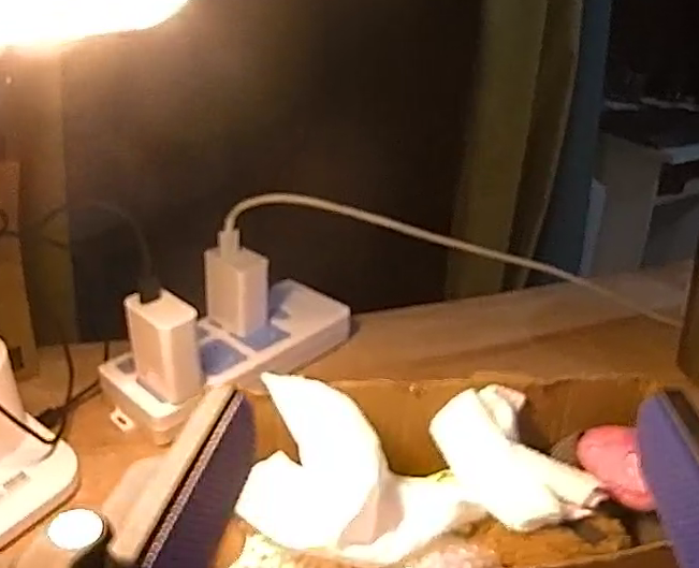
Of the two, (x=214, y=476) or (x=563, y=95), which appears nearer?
(x=214, y=476)

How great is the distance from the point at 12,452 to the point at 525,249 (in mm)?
913

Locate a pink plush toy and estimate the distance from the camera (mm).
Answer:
[613,464], 311 mm

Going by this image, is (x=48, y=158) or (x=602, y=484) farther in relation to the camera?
(x=48, y=158)

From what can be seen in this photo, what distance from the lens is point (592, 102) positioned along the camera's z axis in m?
1.059

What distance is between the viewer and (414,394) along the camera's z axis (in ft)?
1.156

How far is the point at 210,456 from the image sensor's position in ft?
0.343

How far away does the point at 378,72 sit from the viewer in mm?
911

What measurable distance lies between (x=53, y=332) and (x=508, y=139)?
716 millimetres

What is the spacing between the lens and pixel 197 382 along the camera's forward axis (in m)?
0.400

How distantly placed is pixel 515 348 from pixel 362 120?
508mm

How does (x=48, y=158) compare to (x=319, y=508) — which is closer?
(x=319, y=508)

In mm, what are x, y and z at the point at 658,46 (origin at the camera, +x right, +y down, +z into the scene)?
(809, -626, 1519)

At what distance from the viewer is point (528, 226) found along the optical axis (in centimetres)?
108.0

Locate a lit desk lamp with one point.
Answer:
(17, 2)

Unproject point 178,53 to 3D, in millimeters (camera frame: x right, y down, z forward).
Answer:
(-200, -256, 698)

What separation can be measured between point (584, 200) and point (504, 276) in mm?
238

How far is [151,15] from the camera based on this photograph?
233 millimetres

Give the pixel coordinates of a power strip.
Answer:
(229, 346)

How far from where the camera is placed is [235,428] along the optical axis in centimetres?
11.5
